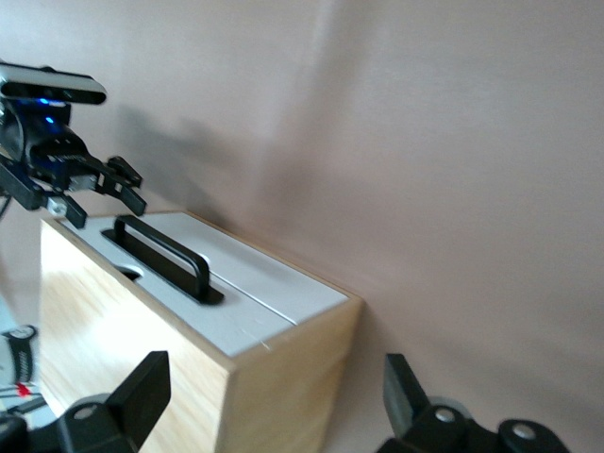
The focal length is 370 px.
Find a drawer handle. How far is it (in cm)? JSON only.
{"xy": [195, 285], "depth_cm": 35.4}
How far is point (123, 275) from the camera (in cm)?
35.3
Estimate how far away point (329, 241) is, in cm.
43.9
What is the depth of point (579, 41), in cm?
28.2
